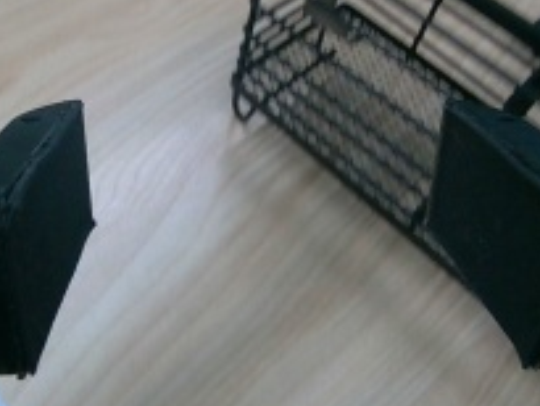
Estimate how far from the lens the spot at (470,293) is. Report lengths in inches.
9.8 inches
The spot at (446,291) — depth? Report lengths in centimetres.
24.8 centimetres
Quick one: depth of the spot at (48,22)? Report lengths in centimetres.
28.6 centimetres
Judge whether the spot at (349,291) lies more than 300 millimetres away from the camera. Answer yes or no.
no
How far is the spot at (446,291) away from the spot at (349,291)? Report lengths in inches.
1.7 inches
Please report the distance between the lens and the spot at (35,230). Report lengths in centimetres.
8.1 centimetres
